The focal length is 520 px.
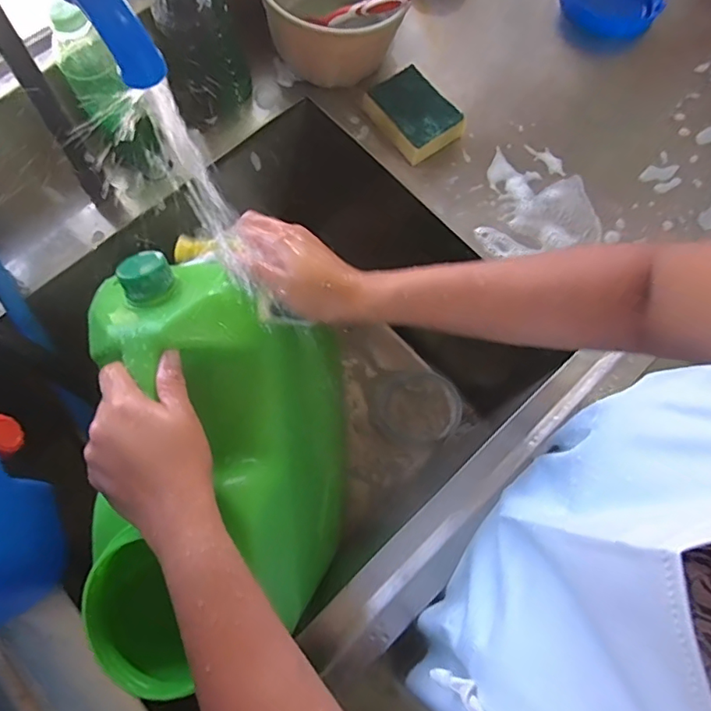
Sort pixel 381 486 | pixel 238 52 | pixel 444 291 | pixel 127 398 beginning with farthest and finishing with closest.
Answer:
pixel 381 486 → pixel 238 52 → pixel 444 291 → pixel 127 398

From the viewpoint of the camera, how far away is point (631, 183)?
2.013ft

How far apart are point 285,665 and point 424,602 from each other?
0.645 ft

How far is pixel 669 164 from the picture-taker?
2.052 ft

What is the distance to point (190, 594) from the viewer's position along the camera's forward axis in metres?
0.306

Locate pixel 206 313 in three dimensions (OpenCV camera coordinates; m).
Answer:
(-0.112, -0.031, 0.377)

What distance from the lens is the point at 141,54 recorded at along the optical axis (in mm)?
208

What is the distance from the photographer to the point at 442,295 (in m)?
0.394

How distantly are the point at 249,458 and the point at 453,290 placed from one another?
202 mm

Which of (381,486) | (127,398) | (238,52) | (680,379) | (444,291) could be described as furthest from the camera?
(381,486)

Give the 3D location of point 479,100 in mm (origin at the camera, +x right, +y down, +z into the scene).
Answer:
(145, -304, 630)

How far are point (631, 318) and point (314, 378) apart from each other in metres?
0.275

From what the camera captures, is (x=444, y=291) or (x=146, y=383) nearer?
(x=146, y=383)

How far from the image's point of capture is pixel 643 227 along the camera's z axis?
596mm

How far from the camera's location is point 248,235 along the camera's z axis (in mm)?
408

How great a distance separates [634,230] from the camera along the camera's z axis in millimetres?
594

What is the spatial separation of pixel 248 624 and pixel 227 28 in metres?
0.556

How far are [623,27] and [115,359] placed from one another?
0.709 m

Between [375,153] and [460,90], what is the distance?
0.477ft

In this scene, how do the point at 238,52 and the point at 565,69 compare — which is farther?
the point at 565,69

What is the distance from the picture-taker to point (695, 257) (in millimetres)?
343

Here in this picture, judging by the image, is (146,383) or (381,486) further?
(381,486)

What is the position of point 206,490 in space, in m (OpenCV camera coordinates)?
(-0.098, 0.087, 0.331)
